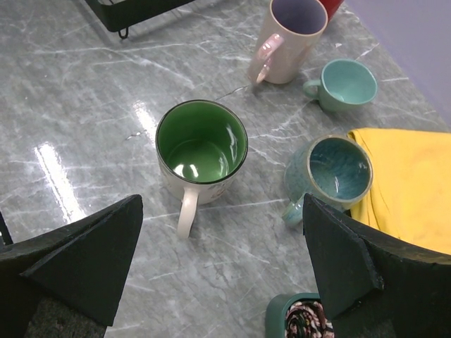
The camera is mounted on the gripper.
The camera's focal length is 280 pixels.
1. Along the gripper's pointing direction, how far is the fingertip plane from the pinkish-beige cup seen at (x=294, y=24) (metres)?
0.363 metres.
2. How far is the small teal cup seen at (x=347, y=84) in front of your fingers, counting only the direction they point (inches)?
12.9 inches.
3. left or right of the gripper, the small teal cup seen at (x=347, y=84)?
Right.
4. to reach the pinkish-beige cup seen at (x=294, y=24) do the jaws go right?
Yes.
